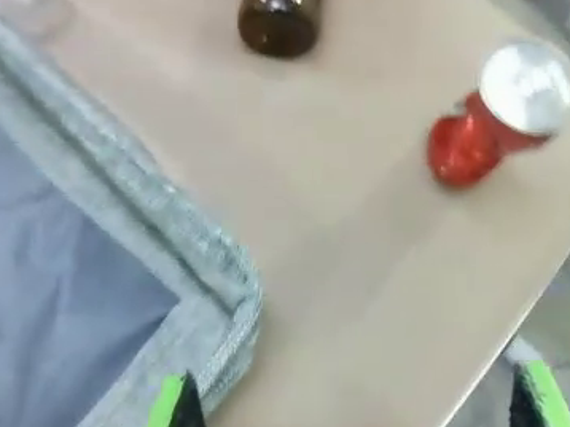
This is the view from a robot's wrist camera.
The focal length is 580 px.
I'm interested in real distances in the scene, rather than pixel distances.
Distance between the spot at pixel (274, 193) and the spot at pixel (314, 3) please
It's about 0.123 m.
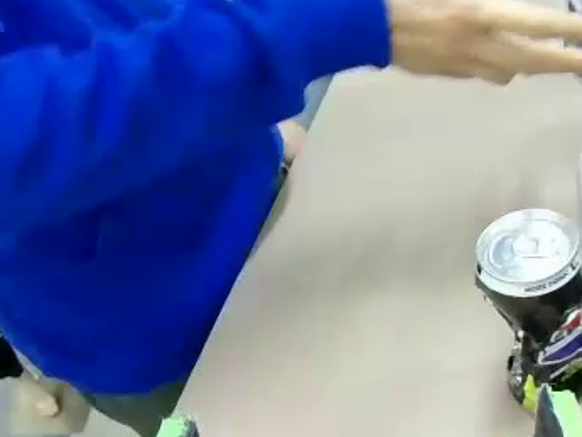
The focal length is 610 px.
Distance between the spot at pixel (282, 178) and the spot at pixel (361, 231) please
It's about 0.147 m.
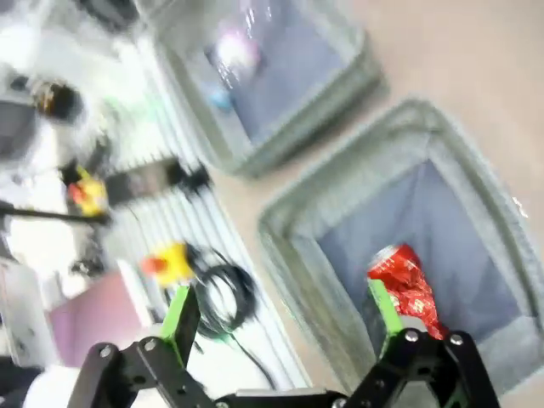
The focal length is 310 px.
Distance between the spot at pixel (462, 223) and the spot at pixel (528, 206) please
It's about 0.084 m.
